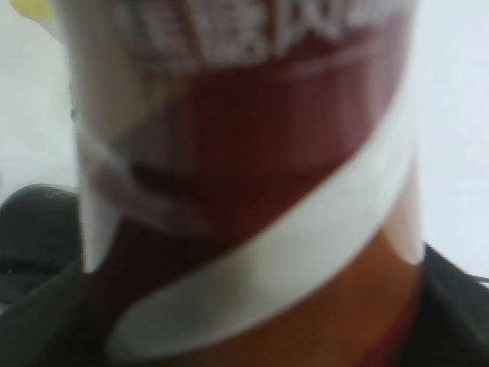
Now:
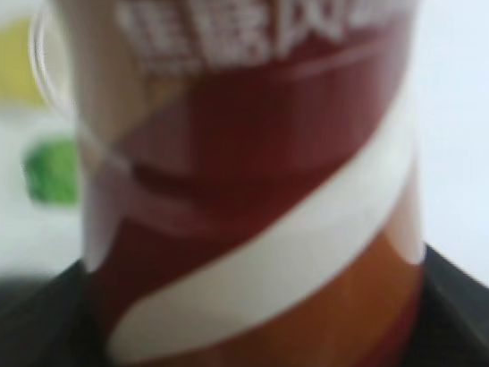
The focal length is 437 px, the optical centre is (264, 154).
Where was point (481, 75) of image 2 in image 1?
out of view
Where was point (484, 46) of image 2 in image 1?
out of view
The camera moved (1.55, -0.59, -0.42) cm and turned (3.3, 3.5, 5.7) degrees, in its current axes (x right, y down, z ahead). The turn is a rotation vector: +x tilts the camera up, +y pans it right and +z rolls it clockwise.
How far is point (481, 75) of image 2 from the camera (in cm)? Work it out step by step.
Same point in image 1: out of view, so can't triangulate
Estimated depth ~ 38.2 cm
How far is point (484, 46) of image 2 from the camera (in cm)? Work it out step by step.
Same point in image 1: out of view, so can't triangulate
Estimated depth ~ 37.7 cm
